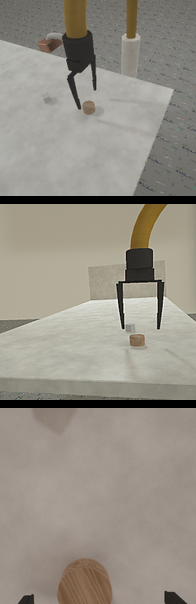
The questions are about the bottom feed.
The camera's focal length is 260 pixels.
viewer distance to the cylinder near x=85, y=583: 18.6 cm
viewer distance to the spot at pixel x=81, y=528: 20.5 cm
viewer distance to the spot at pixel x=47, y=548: 20.6 cm
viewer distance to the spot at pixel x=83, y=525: 20.5 cm
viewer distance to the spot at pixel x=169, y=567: 21.0 cm
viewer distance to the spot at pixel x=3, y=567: 20.7 cm
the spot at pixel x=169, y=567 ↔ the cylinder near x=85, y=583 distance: 7.1 cm
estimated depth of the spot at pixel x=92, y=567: 18.8 cm
